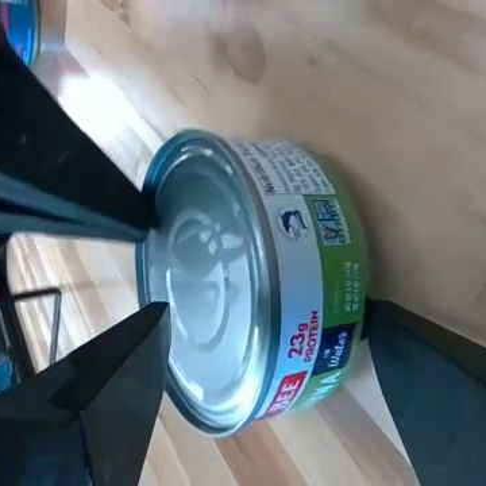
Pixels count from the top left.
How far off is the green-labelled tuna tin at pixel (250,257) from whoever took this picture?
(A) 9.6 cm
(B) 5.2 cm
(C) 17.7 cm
(A) 9.6 cm
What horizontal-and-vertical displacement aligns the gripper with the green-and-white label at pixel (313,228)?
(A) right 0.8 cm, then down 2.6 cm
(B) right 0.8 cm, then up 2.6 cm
(B) right 0.8 cm, then up 2.6 cm
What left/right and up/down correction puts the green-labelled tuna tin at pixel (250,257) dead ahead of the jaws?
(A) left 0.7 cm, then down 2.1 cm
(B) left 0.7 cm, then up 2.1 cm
(B) left 0.7 cm, then up 2.1 cm
